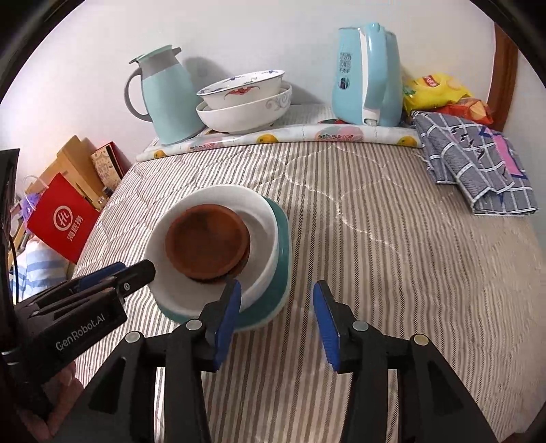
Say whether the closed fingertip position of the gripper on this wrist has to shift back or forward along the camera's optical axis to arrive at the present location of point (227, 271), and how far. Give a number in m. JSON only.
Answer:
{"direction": "forward", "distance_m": 0.030}

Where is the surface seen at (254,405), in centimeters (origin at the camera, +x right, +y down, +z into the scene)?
(-2.0, 15.6, 14.1)

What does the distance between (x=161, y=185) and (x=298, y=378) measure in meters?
0.369

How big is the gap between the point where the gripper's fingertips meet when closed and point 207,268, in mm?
67

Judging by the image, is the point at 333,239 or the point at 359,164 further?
the point at 359,164

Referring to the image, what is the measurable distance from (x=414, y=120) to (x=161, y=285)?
42.1 centimetres

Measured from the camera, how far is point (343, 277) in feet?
0.654

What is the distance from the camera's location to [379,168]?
0.279m

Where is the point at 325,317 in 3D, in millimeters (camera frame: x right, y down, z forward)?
(22, 38, 87)

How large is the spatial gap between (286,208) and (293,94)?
0.351 metres

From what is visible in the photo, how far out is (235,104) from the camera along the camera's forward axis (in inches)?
12.17

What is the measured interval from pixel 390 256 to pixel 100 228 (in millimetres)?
495

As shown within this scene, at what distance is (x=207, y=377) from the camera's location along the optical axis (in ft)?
0.525

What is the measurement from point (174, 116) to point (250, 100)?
0.192m

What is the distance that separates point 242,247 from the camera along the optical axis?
0.169 meters

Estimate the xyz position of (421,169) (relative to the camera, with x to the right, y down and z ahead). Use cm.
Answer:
(23.0, -9.9, 26.6)

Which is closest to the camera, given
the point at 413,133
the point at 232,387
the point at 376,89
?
the point at 232,387

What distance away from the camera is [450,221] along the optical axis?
20.9 centimetres

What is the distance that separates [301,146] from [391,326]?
29.7 centimetres

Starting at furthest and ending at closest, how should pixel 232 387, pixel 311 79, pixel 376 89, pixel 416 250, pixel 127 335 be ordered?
pixel 311 79, pixel 376 89, pixel 416 250, pixel 232 387, pixel 127 335

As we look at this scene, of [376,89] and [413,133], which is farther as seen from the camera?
[413,133]

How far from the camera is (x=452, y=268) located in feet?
0.581

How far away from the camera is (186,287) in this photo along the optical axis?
0.522 feet

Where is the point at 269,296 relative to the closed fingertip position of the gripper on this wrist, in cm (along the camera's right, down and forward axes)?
(-0.8, 1.5, 3.2)

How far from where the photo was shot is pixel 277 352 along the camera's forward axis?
0.552 feet

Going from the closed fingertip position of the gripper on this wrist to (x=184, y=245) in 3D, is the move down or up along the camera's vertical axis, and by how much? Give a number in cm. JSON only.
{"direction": "up", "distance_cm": 2.4}
